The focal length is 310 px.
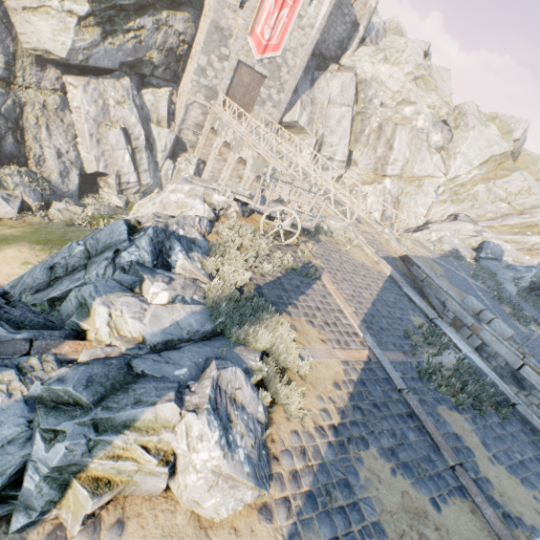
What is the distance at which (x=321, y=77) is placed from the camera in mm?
29712

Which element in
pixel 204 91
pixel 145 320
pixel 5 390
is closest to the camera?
pixel 5 390

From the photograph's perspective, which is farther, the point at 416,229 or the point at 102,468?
the point at 416,229

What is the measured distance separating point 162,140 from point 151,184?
374 cm

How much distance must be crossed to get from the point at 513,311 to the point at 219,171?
22.6 meters

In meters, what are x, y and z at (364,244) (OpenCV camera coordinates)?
(4.09, -1.13, 13.09)

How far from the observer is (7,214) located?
54.3 ft

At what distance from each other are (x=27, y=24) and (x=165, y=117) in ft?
29.9

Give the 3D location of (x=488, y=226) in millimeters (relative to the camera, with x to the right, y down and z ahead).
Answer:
(19301, -3817, 26413)

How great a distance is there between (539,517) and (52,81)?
2858 centimetres

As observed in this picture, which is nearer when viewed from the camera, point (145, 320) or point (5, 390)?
point (5, 390)

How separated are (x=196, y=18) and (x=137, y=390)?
27922 millimetres

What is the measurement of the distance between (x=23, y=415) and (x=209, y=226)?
5.65 meters

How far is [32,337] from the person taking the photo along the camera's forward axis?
12.6ft

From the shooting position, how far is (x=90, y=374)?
334 centimetres

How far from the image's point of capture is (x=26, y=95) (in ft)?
60.4

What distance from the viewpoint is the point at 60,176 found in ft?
65.8

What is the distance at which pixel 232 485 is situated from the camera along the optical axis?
3.32 m

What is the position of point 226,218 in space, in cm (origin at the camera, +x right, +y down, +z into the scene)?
(-128, -156, 913)

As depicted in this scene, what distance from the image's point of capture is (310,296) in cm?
773

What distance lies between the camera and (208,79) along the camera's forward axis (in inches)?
939

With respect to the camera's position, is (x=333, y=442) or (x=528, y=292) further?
(x=528, y=292)

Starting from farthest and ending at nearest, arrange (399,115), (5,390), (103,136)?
(399,115) → (103,136) → (5,390)
